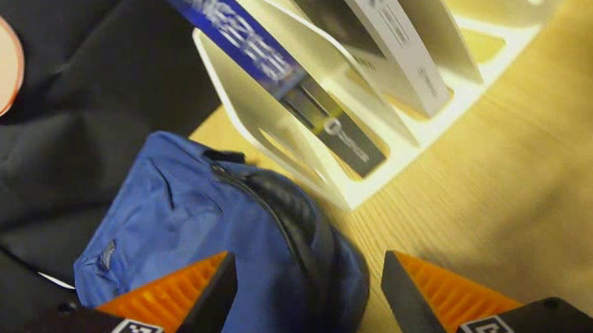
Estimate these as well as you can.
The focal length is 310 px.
What distance separates the point at column 279, row 270 from the camera in cm? Reply in plain English.
Roughly 20.9cm from the viewpoint.
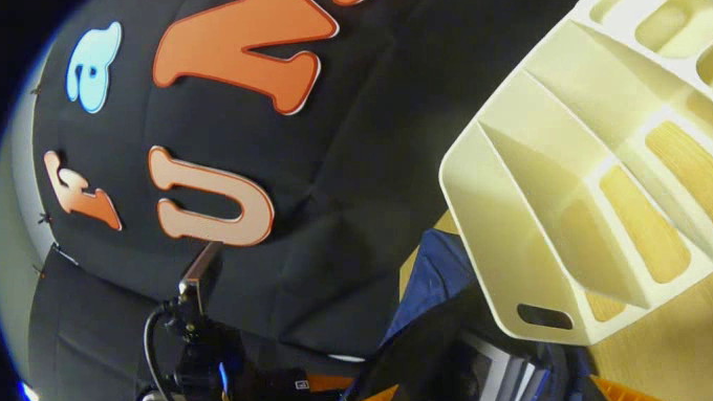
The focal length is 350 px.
What distance separates the point at column 385, row 267 from the camera in cm? Reply in plain English.
Roughly 82.1cm from the viewpoint.
